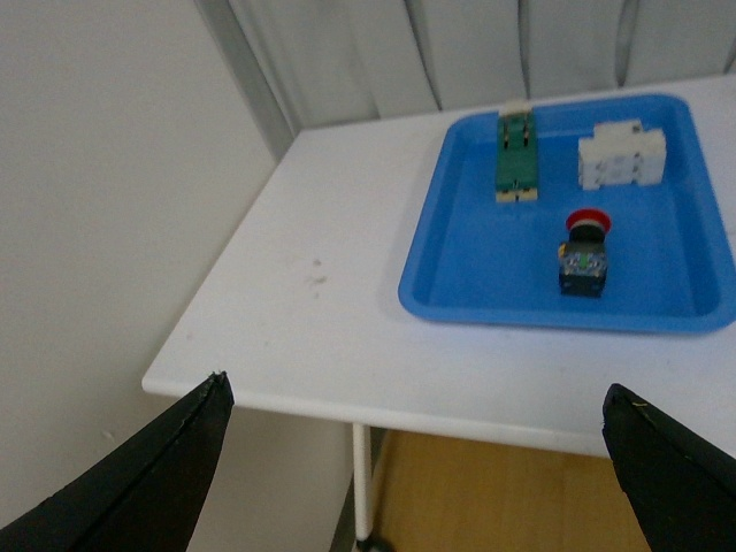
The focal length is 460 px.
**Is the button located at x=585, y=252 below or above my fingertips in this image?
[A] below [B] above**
B

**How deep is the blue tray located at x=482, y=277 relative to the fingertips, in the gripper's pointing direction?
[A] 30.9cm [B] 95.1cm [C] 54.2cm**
A

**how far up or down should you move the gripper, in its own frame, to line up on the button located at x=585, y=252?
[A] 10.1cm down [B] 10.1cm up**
A

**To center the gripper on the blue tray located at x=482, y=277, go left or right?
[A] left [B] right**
B

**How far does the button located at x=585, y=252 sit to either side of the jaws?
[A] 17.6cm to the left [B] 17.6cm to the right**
B

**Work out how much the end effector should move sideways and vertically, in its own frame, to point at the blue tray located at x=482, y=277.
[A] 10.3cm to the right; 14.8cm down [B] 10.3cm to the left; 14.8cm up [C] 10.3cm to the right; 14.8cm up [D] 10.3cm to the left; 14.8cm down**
A

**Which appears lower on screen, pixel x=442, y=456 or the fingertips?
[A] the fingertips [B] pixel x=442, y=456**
B

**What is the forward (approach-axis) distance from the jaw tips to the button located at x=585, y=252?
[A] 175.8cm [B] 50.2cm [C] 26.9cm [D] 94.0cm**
C

